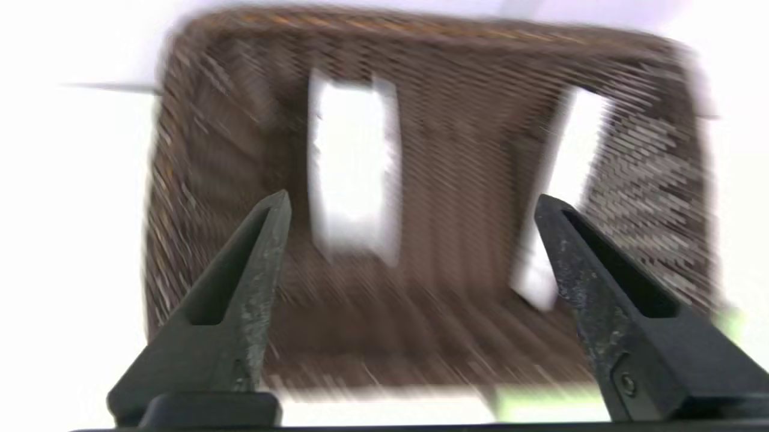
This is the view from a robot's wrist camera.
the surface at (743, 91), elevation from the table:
0.030 m
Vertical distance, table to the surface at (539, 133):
0.017 m
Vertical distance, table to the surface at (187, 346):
0.226 m
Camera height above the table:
0.301 m
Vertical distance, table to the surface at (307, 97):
0.034 m
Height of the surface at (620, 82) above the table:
0.087 m
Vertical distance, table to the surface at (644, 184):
0.080 m
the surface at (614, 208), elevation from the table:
0.057 m
